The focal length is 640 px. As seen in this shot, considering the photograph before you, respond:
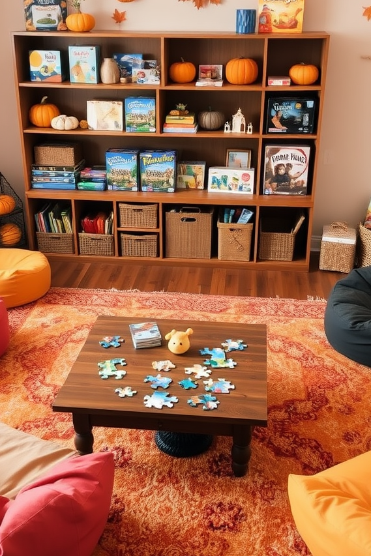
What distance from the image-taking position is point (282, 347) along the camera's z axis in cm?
373

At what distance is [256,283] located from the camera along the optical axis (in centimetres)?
451

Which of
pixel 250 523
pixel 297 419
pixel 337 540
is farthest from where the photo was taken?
pixel 297 419

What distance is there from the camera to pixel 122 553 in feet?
7.95

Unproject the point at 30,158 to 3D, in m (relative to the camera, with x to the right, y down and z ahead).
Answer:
(-1.16, -0.91, 4.79)

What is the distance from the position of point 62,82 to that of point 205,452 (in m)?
2.84

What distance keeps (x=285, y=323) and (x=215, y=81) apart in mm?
1772

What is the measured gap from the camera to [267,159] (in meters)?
4.56

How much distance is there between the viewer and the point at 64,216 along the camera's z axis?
4.80 m

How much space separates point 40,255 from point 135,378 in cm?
188

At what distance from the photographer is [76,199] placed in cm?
470

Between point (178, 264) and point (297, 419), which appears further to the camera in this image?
point (178, 264)

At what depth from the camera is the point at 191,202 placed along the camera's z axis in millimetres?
4544

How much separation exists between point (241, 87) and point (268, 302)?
4.84 feet

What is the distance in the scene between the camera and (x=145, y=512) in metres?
2.60

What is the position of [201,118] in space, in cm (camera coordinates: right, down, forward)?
(12, -115, 458)

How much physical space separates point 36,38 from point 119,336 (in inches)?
104

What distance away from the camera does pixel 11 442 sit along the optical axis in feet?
8.48

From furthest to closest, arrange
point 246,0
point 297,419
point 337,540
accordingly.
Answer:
point 246,0, point 297,419, point 337,540

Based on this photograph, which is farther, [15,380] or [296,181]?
[296,181]

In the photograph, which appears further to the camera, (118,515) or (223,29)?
(223,29)

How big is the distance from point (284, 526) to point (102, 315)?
150cm

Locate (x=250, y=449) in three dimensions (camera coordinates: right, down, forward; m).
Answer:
(0.27, 0.73, 2.76)
